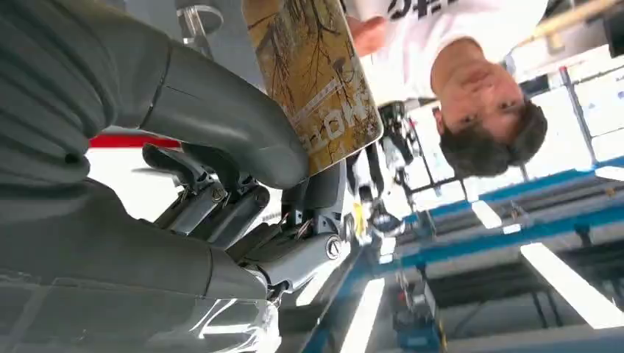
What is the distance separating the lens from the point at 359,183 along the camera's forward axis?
6.245 ft

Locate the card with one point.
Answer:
(313,73)

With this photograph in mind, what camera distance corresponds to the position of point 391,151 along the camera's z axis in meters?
4.596
